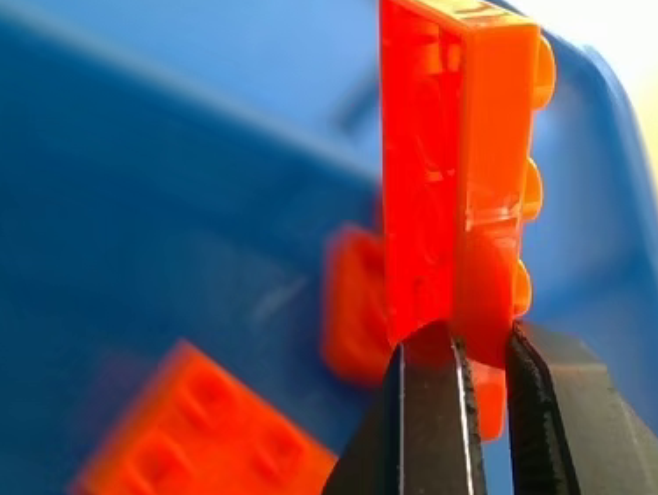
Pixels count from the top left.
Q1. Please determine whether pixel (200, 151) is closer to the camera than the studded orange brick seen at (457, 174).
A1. Nope.

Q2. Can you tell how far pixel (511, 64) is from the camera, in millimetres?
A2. 87

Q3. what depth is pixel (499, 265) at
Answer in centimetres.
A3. 9.4

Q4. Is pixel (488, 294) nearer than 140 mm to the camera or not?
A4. Yep.

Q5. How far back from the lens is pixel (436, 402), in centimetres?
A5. 7.2

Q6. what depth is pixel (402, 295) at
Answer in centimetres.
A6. 12.8

